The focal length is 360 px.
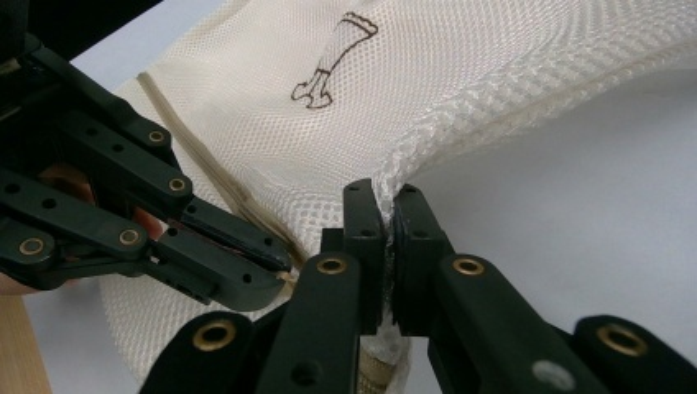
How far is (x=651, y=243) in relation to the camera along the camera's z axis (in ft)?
0.47

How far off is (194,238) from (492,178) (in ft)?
0.46

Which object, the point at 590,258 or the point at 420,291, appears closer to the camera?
the point at 420,291

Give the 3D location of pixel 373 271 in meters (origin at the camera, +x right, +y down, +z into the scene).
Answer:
(0.006, 0.017, 0.079)

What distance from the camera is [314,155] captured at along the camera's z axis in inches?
8.04

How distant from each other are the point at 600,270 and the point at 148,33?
492 millimetres

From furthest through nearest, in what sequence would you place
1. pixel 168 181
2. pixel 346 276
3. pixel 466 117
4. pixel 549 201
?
pixel 549 201 > pixel 168 181 > pixel 466 117 > pixel 346 276

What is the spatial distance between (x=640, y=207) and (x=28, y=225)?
9.25 inches

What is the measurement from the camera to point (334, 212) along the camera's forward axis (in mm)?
121

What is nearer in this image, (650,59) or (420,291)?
(420,291)

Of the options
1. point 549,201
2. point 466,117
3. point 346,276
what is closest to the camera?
point 346,276

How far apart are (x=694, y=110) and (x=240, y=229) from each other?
21.8cm

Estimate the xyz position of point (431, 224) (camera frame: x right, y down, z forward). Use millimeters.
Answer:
(19, 6, 81)

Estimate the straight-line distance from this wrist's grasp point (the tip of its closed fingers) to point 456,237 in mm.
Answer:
71

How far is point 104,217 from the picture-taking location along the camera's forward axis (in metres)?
0.12

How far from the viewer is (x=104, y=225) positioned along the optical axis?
123 mm

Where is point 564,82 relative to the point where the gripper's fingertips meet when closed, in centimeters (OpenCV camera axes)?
(6.0, -4.3, 0.0)

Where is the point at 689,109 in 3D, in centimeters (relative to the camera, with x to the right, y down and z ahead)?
(16.6, -4.3, 17.3)

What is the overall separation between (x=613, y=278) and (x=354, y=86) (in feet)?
0.53

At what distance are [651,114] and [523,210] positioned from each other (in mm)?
85

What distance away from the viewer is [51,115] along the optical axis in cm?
14.2

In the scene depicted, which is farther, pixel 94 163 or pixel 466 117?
pixel 94 163

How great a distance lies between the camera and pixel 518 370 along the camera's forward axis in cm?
4.6

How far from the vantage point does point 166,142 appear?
5.88 inches

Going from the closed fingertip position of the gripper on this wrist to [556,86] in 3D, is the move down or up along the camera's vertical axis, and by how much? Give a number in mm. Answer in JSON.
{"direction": "up", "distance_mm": 41}

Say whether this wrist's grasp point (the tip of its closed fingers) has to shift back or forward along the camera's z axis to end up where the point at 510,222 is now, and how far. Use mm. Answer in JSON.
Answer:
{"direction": "forward", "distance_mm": 52}

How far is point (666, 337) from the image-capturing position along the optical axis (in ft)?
0.41
